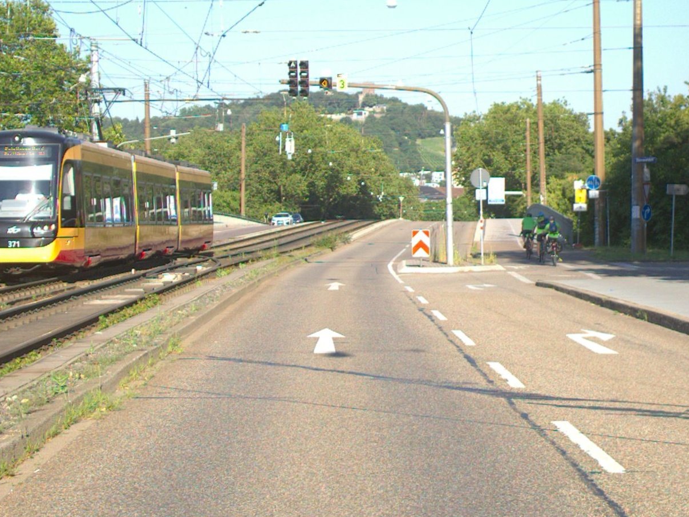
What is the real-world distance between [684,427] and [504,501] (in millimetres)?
4181

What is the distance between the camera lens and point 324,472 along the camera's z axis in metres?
11.7

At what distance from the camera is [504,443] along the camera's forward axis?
13.2 metres

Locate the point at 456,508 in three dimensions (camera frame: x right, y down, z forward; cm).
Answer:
(59, 130, 1027)

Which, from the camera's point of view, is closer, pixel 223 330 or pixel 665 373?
pixel 665 373

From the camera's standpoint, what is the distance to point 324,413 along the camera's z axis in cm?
1526

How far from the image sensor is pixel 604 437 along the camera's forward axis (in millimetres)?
13626

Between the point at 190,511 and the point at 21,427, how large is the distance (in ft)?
9.85

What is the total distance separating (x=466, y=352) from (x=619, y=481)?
10524 millimetres

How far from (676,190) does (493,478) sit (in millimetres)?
69119

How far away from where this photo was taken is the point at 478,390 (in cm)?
1750

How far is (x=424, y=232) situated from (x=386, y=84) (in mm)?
4989

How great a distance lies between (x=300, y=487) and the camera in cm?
1100

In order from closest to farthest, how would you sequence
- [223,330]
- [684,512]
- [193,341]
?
1. [684,512]
2. [193,341]
3. [223,330]

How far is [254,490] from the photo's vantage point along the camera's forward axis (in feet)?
35.8

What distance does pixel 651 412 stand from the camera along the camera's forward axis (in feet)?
51.0

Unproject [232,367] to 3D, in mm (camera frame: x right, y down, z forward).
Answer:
(-1135, 1104, 19893)

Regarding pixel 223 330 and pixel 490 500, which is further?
pixel 223 330

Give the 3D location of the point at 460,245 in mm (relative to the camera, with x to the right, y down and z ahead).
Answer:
(3692, -405, 62193)

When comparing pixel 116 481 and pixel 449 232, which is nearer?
pixel 116 481

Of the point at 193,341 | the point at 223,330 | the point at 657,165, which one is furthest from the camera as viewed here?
the point at 657,165

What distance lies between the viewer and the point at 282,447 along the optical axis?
42.9ft

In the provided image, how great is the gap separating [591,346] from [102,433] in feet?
34.3
